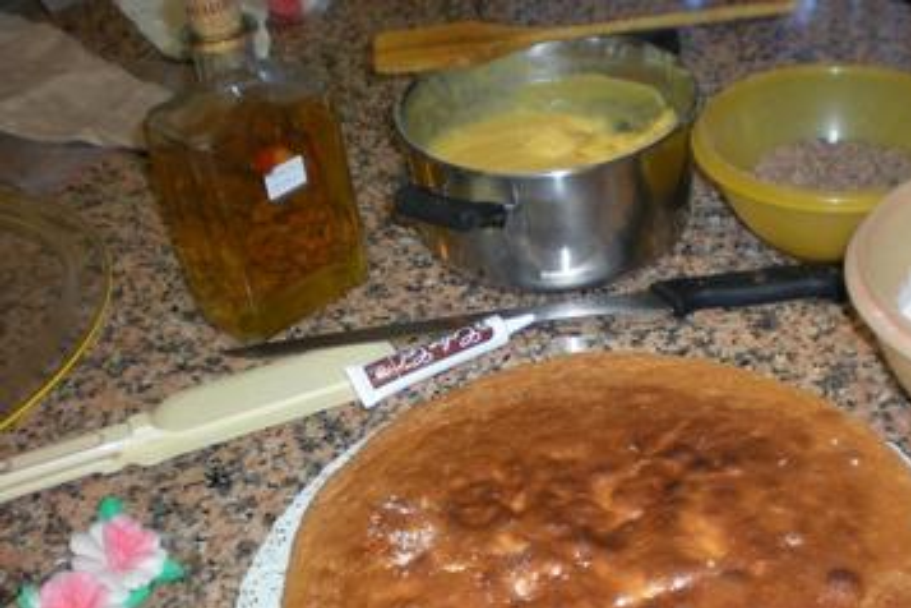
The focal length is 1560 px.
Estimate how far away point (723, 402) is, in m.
0.78
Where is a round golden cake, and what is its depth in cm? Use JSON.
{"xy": [616, 606], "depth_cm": 69.1}
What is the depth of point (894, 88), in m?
0.95
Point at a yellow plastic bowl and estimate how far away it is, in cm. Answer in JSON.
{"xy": [830, 121], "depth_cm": 97.2}
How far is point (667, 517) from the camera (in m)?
0.72
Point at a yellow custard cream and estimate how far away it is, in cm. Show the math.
Location: (560, 126)
Edges: (429, 152), (669, 108)
Span in pixels = sqrt((669 - 429)**2 + (152 - 108)**2) = 244 px
True span ~ 14.8 cm
Depth = focal length * true span / span in pixels = 1560 * 14.8 / 244 = 94.6 cm
